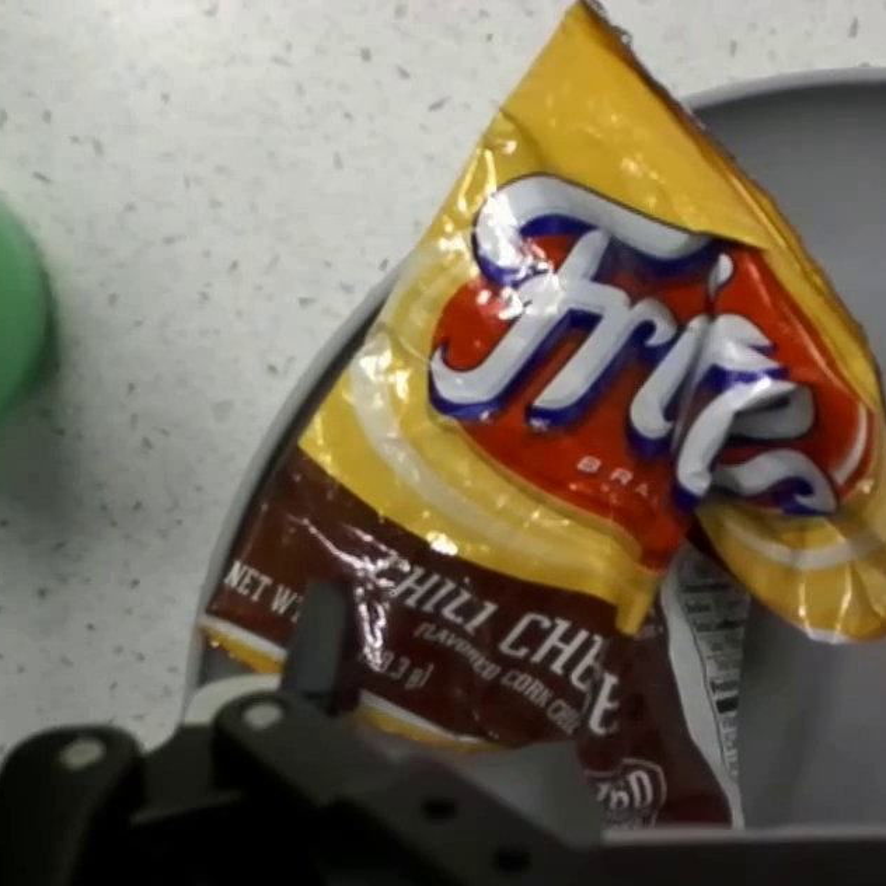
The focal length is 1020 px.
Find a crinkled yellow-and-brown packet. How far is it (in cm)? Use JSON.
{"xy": [609, 387], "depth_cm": 17.6}
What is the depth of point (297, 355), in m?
0.202
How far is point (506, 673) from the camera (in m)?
0.191
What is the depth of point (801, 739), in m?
0.225
